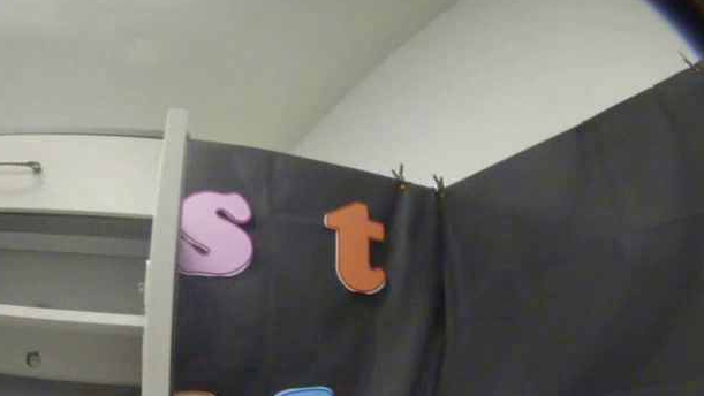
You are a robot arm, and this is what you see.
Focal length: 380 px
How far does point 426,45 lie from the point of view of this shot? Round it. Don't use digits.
One hundred eighty-nine centimetres
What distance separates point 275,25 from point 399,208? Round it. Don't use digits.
One hundred forty-three centimetres
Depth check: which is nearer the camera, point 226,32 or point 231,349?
Point 231,349
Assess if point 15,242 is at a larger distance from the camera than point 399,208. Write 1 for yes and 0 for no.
0
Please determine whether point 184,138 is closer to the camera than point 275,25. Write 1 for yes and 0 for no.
1
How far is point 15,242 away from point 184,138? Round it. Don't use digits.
Fifty-four centimetres
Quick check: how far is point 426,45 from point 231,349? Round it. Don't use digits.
One hundred ninety-three centimetres
